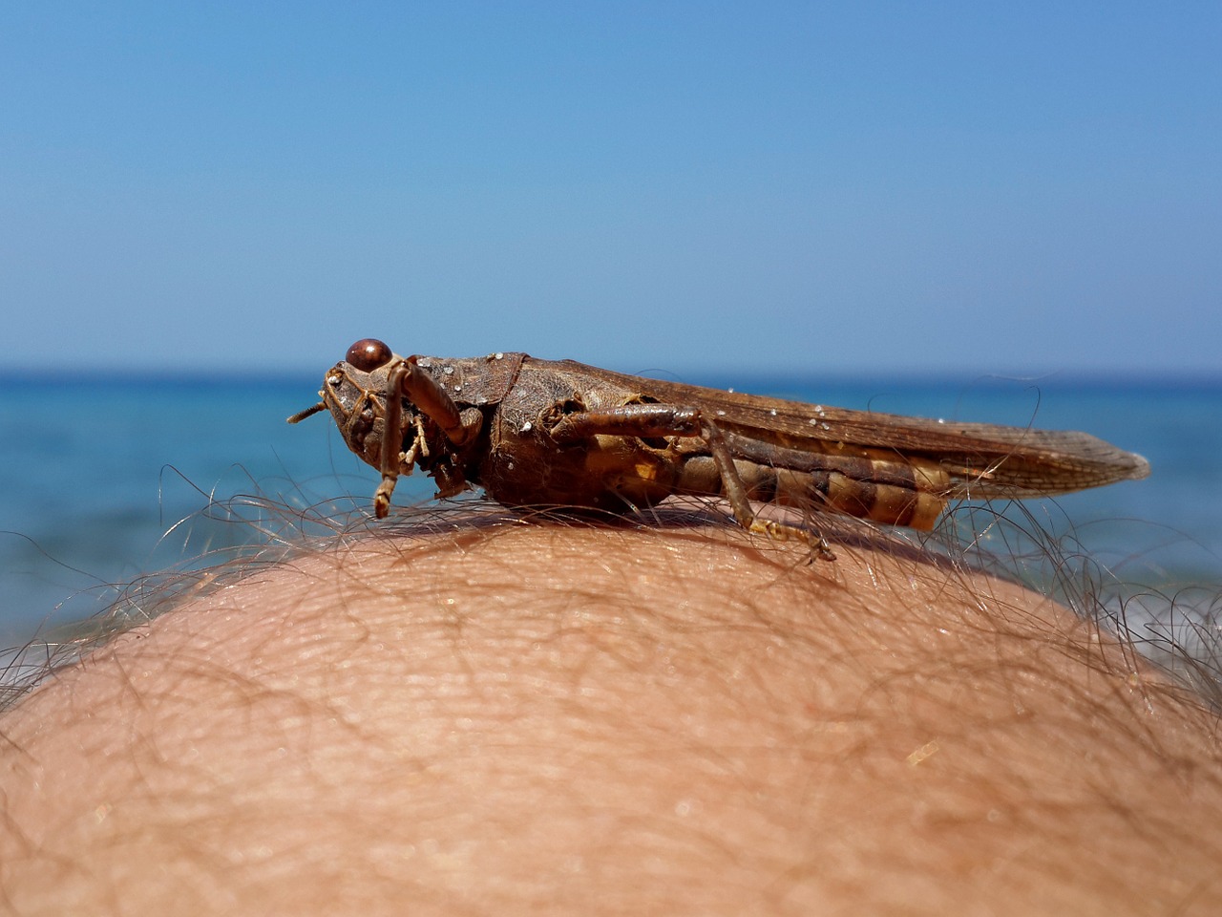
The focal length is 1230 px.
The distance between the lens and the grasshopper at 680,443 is 82 mm.
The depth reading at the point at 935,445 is 88 mm.
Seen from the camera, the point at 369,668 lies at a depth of 50 mm.
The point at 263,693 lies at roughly 50 mm from the camera.
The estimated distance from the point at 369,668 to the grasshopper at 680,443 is 36 mm.
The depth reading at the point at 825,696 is 48 mm.
